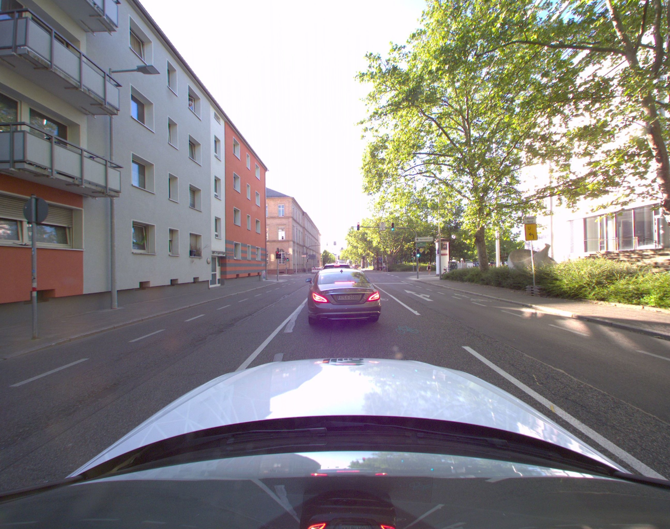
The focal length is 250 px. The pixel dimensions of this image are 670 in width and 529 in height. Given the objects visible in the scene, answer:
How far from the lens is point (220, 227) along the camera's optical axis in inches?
698

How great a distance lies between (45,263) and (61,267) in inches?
16.8

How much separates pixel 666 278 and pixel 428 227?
130ft

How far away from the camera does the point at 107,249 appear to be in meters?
9.07

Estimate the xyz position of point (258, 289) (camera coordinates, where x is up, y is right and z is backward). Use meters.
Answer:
(-1.86, -5.82, -17.92)

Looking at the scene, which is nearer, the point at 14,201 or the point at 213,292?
the point at 14,201

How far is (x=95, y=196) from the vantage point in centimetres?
832

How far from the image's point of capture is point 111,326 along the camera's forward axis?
22.3 ft

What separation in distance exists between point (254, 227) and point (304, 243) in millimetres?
32729

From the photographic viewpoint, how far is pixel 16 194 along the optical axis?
21.5 ft

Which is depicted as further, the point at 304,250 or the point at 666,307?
the point at 304,250

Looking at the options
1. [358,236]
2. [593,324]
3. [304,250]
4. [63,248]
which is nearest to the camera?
[593,324]

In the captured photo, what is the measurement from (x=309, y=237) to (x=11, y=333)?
58.9 meters

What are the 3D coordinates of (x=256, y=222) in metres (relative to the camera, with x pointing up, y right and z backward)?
(4.15, -8.57, -25.80)

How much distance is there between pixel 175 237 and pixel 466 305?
14.1 metres

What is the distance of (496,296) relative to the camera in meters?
11.3

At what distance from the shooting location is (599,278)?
29.2ft

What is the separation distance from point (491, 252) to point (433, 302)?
52885 millimetres

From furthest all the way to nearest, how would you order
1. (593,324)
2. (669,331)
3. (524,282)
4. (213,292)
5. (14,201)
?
(213,292) → (524,282) → (14,201) → (593,324) → (669,331)

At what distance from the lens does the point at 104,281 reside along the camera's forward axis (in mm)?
8929

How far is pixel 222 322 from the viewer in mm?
7225

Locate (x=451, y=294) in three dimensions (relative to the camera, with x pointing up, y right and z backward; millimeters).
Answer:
(-1598, 5715, -12804)

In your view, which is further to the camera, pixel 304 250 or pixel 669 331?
pixel 304 250
